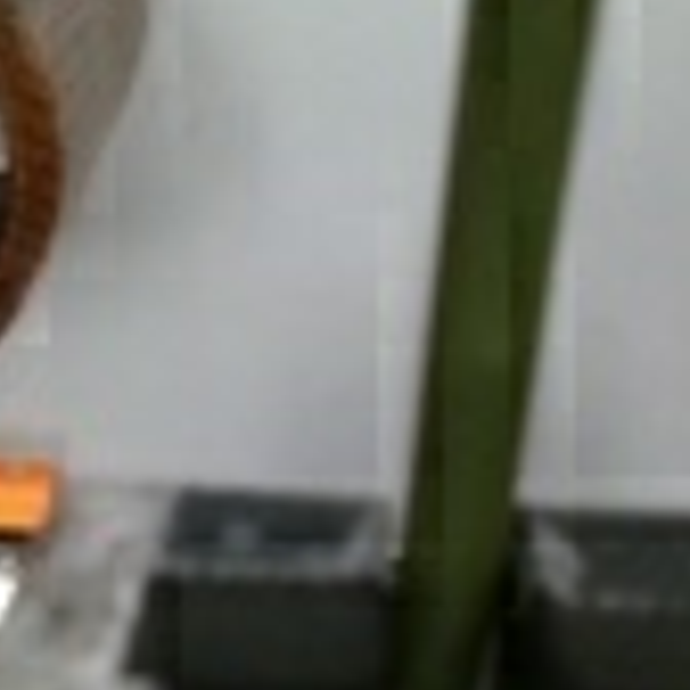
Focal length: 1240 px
### Can you measure the surface at (x=365, y=455) to the surface at (x=677, y=340), in centimetres? Reply in plain English.
The surface at (x=365, y=455) and the surface at (x=677, y=340) are 10.1 centimetres apart.

### Camera distance of the surface at (x=299, y=357), in centimetres? Reply in plain English.
From the lens, the surface at (x=299, y=357) is about 37.1 centimetres away.

### What distance is the surface at (x=365, y=455) from the camera at, in centimetres? Reply in plain English.
Measured from the camera, the surface at (x=365, y=455) is 38.5 centimetres away.

